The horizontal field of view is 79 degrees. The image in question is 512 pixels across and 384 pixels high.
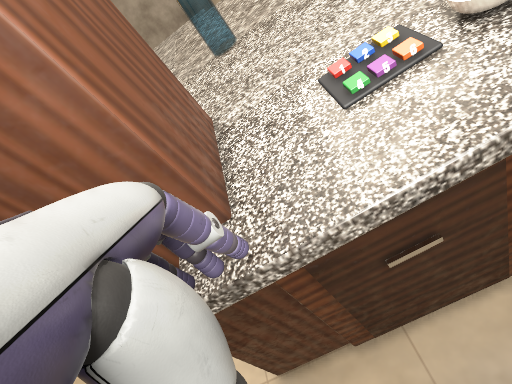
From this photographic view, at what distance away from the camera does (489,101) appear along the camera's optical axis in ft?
1.59

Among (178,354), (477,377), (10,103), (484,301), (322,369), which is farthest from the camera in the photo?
(322,369)

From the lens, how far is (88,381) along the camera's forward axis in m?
0.07

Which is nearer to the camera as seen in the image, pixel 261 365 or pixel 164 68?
pixel 164 68

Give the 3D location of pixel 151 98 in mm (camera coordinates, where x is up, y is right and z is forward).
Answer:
(186, -208, 620)

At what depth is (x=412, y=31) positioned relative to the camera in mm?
675

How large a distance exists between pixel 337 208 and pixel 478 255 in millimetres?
626

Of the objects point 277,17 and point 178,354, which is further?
point 277,17

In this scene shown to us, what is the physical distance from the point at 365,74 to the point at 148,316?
0.71 m

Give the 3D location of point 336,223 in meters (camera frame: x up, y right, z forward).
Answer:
(-0.051, 0.131, 0.506)

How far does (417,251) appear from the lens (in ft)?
2.48

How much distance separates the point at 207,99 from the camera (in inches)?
43.22

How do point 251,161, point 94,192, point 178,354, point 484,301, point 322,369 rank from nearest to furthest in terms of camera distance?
point 178,354 → point 94,192 → point 251,161 → point 484,301 → point 322,369

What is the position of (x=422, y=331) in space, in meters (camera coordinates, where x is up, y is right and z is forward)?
(-0.505, 0.602, 1.128)

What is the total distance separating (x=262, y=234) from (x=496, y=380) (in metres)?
0.95

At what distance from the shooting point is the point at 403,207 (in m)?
0.50

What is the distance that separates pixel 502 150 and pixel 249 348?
94.2 cm

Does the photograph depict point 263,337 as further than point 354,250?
Yes

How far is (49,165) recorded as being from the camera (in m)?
0.50

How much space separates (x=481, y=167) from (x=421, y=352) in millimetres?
892

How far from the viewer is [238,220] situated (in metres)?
0.64

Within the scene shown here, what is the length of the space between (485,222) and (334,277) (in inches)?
15.64

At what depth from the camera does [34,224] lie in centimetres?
7.2
